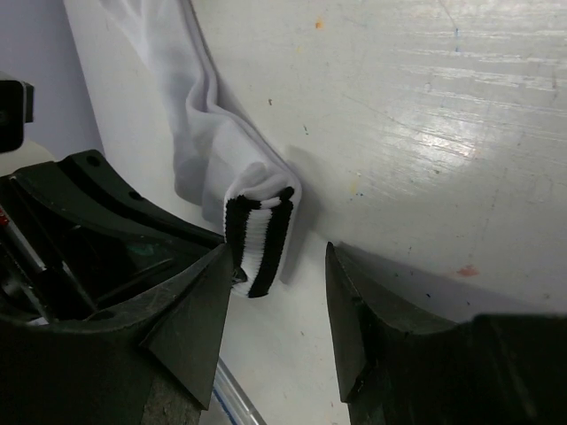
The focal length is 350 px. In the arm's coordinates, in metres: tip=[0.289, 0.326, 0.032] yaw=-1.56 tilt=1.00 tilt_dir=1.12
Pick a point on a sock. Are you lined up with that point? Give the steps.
Sock: pixel (267, 195)
Going straight down, the gripper lands at: (312, 239)
Offset right in the picture: about -0.008 m
Offset up in the picture: about 0.024 m
Picture right, in the arm's axes = (cos(yaw), sin(yaw)) = (cos(-1.56), sin(-1.56)) = (0.011, -1.000)
Picture up, in the arm's axes = (-sin(yaw), cos(yaw)) = (1.000, 0.011)
Move = offset right * picture right + offset up * picture up = -0.008 * (0.011, -1.000) + 0.024 * (1.000, 0.011) = (0.024, 0.008) m
New position = tip + move = (0.289, 0.326) + (0.024, 0.008) = (0.313, 0.334) m
Length of the move = sqrt(0.024^2 + 0.008^2) = 0.025 m
Lined up (within 0.02 m)? 0.025 >= 0.02, so no
